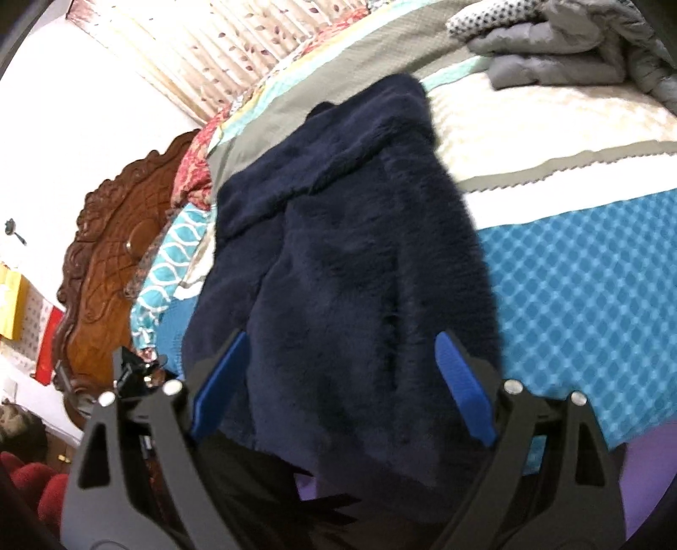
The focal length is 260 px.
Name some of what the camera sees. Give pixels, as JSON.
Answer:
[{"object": "grey quilted garment", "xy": [563, 55]}, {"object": "carved wooden headboard", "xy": [114, 262]}]

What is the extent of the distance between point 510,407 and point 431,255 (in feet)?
0.447

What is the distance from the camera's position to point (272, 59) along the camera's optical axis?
1050 millimetres

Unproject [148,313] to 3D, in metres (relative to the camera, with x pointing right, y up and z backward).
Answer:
(-0.711, -0.154, -0.757)

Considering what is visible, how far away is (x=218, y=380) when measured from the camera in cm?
7.8

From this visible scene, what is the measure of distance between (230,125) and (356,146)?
82.2 centimetres

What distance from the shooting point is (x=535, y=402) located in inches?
2.37

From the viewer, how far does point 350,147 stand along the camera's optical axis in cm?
34.4

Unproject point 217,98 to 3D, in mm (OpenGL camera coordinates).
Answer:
(-789, 1101, -1246)

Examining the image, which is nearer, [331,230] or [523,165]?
[523,165]

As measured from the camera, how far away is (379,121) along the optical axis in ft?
1.007

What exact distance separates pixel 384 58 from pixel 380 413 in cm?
65.3

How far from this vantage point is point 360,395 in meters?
0.161

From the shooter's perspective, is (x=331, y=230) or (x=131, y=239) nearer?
(x=331, y=230)

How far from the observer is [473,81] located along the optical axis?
30.3 centimetres

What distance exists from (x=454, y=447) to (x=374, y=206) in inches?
9.31

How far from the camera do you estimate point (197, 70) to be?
102.0 cm

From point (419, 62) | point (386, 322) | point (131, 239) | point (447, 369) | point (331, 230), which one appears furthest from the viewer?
point (131, 239)
